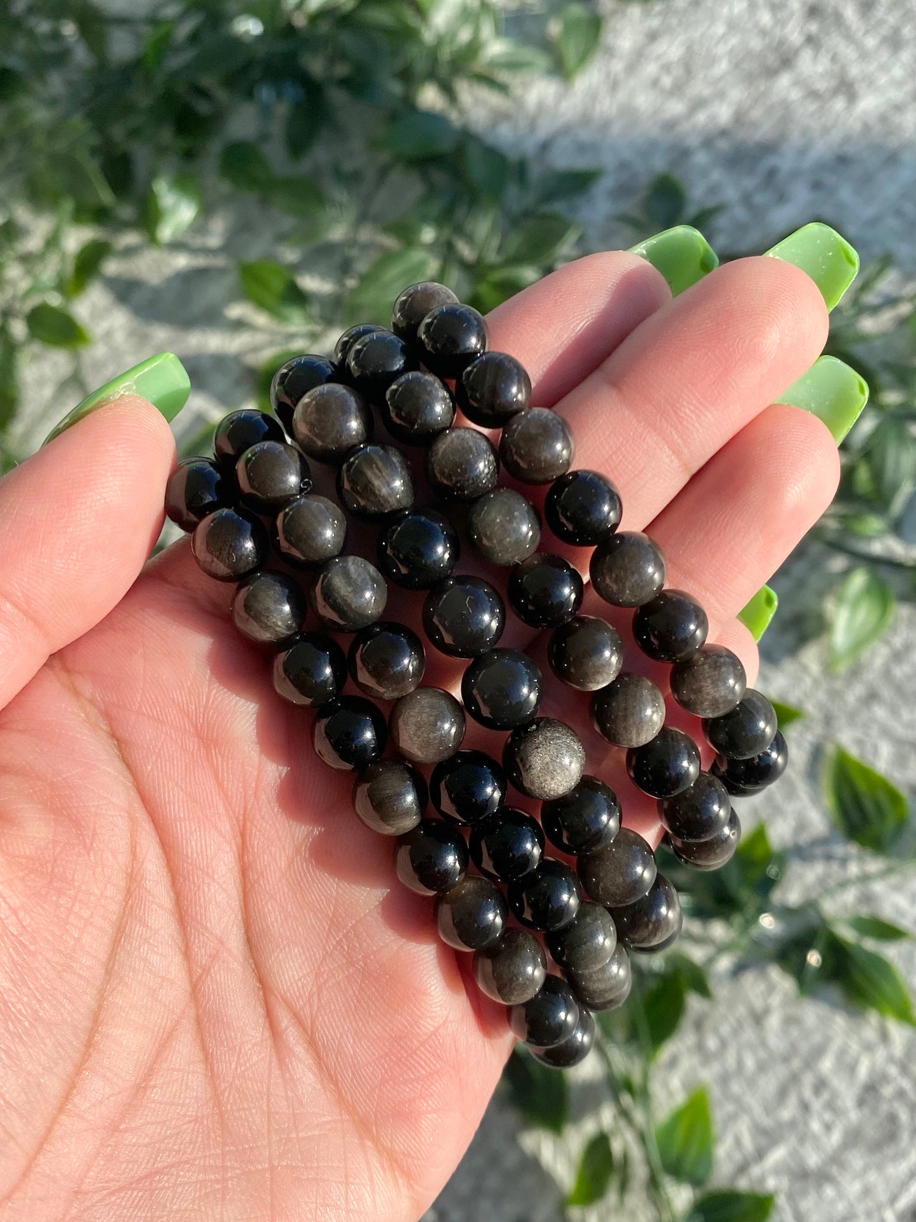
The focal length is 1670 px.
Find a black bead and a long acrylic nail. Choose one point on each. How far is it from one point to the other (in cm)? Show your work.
Black bead: at (464, 616), depth ≈ 19.9 cm
Long acrylic nail: at (141, 383), depth ≈ 20.6 cm
Gap across the image ≈ 4.9 cm
Depth gap = 20.6 - 19.9 = 0.7 cm
Straight-line distance = sqrt(gap across the image^2 + depth gap^2) = sqrt(4.9^2 + 0.7^2) = 4.9 cm
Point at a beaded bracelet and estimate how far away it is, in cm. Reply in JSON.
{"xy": [471, 624], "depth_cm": 20.0}
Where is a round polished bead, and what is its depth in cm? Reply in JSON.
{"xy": [618, 870], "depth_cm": 20.5}
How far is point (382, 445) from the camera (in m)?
0.20
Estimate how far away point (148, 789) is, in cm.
20.0
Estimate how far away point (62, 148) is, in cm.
26.6
